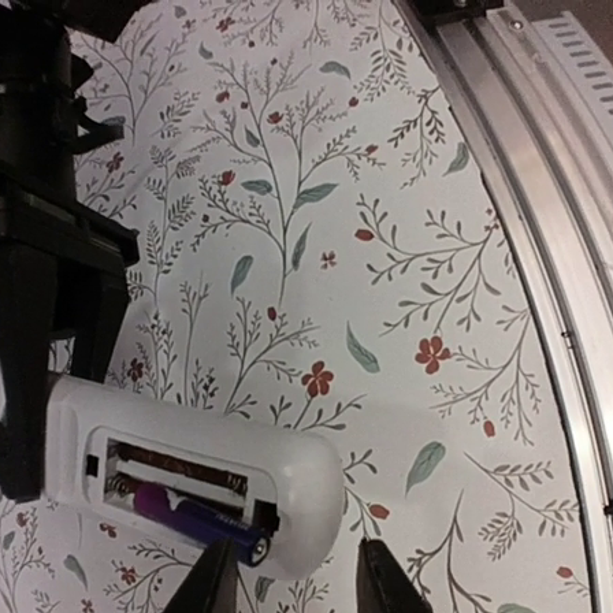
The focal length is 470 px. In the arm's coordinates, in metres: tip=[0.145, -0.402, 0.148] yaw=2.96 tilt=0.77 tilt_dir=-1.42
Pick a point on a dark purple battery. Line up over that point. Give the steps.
Dark purple battery: pixel (160, 505)
Spot straight below the gripper: (325, 543)
Gap right in the image: about -0.045 m
Gap up in the image: about 0.009 m
Image right, in the arm's axes = (cos(yaw), sin(yaw)) = (cos(2.96), sin(2.96)) = (-0.984, 0.181)
Image up, in the arm's axes = (-sin(yaw), cos(yaw)) = (-0.181, -0.984)
Move = gap right * image right + gap up * image up = -0.045 * (-0.984, 0.181) + 0.009 * (-0.181, -0.984) = (0.043, -0.017) m
New position = tip + move = (0.145, -0.402) + (0.043, -0.017) = (0.188, -0.419) m
Length of the move = sqrt(0.043^2 + (-0.017)^2) = 0.046 m
Lined up before the move (within 0.02 m)? 0.046 >= 0.02, so no
